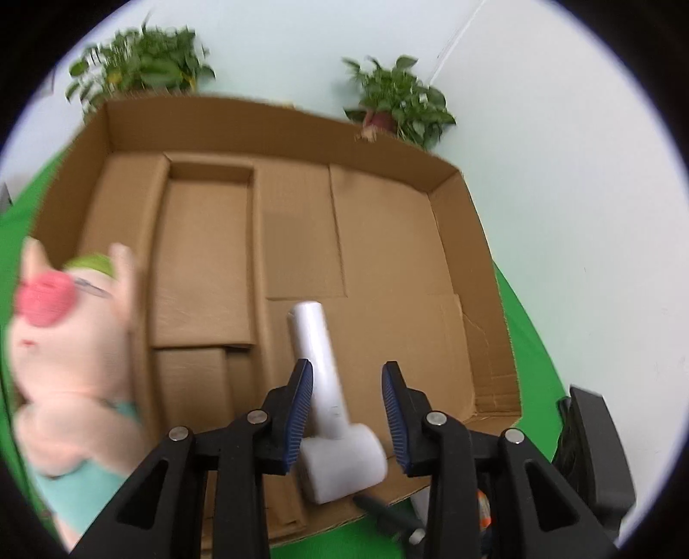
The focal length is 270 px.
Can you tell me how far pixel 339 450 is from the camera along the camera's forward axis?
0.137 metres

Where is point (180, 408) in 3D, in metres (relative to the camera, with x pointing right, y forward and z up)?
(-0.108, 0.135, -0.072)

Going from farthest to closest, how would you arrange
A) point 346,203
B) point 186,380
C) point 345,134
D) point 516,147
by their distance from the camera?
1. point 516,147
2. point 346,203
3. point 345,134
4. point 186,380

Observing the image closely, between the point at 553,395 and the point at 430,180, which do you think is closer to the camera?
the point at 430,180

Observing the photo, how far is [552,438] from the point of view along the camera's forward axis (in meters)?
0.338

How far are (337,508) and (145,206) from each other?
29.7 centimetres

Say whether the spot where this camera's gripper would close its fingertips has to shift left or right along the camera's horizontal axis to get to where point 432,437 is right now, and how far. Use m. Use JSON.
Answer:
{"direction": "right", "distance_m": 0.027}

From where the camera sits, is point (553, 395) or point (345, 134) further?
point (553, 395)

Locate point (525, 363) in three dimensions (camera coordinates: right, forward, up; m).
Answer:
(0.358, 0.433, -0.132)

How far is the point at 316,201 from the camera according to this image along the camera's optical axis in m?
0.277

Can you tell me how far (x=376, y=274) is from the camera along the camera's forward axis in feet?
0.936

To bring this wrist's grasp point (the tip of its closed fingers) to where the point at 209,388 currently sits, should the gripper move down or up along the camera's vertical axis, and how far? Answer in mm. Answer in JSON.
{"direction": "down", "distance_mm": 25}

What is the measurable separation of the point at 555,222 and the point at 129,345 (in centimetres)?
77.0

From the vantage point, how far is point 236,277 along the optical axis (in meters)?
0.171

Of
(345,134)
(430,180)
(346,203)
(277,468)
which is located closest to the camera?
(277,468)

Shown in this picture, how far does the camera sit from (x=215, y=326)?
0.512ft

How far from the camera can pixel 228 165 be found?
171 mm

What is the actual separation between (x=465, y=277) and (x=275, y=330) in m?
0.253

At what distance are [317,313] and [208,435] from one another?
133 millimetres

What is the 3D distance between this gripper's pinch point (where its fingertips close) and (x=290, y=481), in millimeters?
85

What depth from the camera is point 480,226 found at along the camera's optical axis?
0.307 m

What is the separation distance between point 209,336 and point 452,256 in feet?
1.038

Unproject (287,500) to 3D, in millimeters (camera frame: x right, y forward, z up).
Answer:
(-37, 126, -126)

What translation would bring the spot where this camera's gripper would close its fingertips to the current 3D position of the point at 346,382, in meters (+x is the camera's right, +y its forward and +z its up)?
(0.000, 0.103, -0.042)

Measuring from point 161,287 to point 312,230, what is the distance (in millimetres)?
162

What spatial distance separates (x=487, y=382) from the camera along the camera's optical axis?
0.968 ft

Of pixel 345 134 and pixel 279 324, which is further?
pixel 345 134
